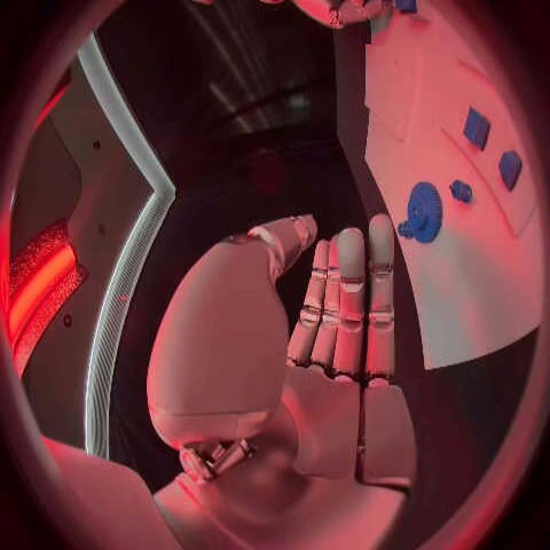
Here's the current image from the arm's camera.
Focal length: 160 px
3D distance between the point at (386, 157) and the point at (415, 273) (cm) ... 17.5
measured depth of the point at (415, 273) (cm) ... 17.0
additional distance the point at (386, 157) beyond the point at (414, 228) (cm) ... 6.2
